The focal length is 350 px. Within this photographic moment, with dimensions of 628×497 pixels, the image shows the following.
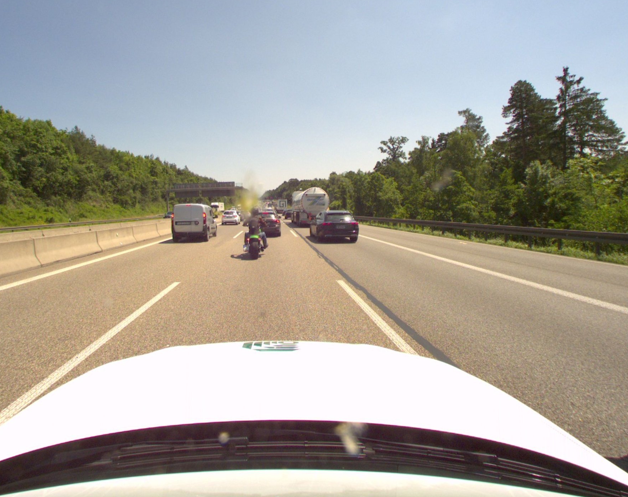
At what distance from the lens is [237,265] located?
9.50 m

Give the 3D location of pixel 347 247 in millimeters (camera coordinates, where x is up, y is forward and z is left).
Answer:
(114, 14278, -1285)

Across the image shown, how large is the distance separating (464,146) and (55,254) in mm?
57866

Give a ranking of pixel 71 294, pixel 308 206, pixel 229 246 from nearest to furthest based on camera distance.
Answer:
pixel 71 294 → pixel 229 246 → pixel 308 206

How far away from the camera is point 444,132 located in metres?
78.4

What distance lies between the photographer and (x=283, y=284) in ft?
23.2

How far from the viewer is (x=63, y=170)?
54.2 metres

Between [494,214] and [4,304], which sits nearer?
[4,304]

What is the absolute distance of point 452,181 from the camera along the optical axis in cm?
4612

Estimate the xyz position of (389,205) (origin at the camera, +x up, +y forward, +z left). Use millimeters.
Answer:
(6548, 53760, -11180)

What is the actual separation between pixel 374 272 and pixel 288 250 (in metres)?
5.15

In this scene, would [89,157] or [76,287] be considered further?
[89,157]

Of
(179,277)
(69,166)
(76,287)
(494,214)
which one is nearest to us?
(76,287)

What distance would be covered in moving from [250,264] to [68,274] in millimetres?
4620

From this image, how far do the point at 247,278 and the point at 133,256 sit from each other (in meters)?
6.00

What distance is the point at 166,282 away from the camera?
7.07m

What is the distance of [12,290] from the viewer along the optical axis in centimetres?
636

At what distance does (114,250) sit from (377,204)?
58232 millimetres

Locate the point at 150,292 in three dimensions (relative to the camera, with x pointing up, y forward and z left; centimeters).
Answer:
(-82, 629, 308)

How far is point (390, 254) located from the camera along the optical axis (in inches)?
473

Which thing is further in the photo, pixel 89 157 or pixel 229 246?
pixel 89 157

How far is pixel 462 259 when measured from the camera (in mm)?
10921

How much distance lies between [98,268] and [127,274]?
60.7 inches
